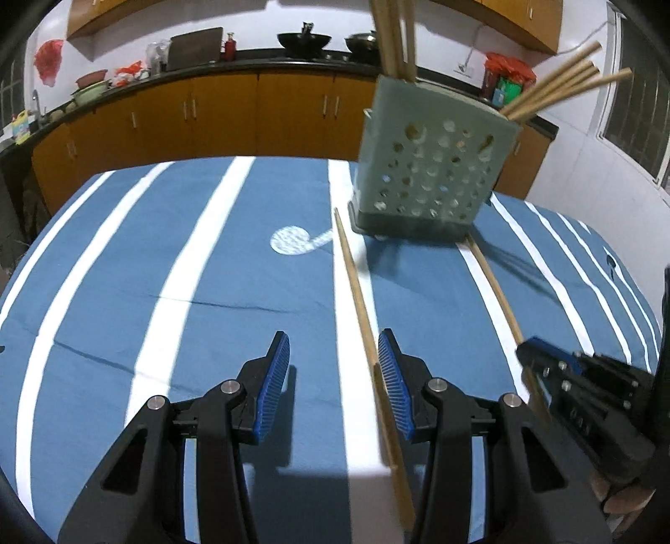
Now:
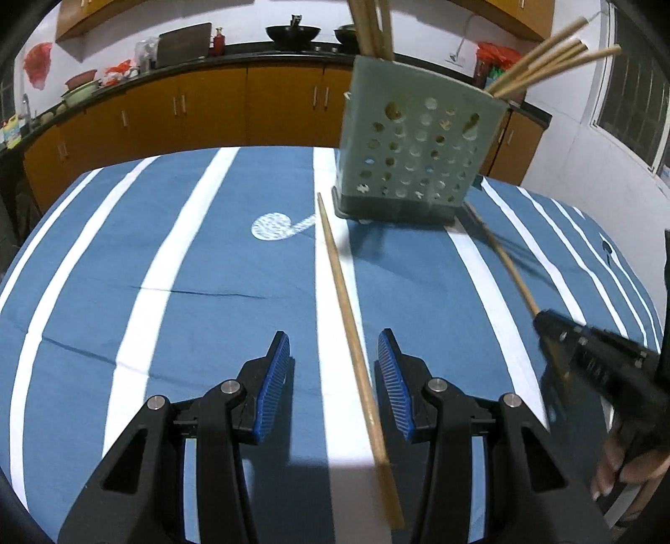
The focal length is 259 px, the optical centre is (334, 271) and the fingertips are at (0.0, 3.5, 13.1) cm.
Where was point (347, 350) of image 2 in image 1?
[366, 364]
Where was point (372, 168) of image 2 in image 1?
[390, 186]
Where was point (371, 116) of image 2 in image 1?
[392, 136]
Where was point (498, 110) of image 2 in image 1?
[512, 131]
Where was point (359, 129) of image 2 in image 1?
[380, 148]
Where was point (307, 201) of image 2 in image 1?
[323, 216]
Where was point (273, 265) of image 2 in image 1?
[293, 279]
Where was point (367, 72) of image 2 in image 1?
[390, 93]
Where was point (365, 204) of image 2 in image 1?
[381, 220]
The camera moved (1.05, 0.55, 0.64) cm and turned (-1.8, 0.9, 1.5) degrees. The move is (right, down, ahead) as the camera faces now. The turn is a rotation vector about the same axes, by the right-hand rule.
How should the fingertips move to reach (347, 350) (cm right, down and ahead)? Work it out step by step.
In image 1: (366, 364)
Lens distortion: small
With the camera's turn undone = (366, 364) rotated by (1.8, -0.9, -1.5) degrees = (364, 354)
Shift in x = 364 − 347 = 17 px
Pixels from centre = 364 − 334 = 30 px
Depth = (focal length × move right − pixels from centre × move ahead) ÷ shift = (259 × 1.05 − 30 × 0.64) ÷ 17 = (271.95 − 19.2) ÷ 17 = 252.75 ÷ 17 = 14.9 cm
Right of the camera ≈ 0.8 cm
Down from the camera ≈ 4.7 cm
From the fingertips = (right, down, depth) − fingertips = (0.8, 4.7, 14.9) − (0.0, 3.5, 13.1) = (0.8, 1.2, 1.8) cm
Between the fingers? maybe
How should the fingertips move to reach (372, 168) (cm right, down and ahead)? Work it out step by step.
In image 1: (390, 186)
Lens distortion: small
With the camera's turn undone = (390, 186) rotated by (1.8, -0.9, -1.5) degrees = (384, 176)
Shift in x = 384 − 372 = 12 px
Pixels from centre = 384 − 334 = 50 px
Depth = (focal length × move right − pixels from centre × move ahead) ÷ shift = (259 × 1.05 − 50 × 0.64) ÷ 12 = (271.95 − 32) ÷ 12 = 239.95 ÷ 12 = 20.0 cm
Right of the camera ≈ 3.2 cm
Down from the camera ≈ -8.5 cm
From the fingertips = (right, down, depth) − fingertips = (3.2, -8.5, 20.0) − (0.0, 3.5, 13.1) = (3.2, -12.0, 6.9) cm
Between the fingers? no
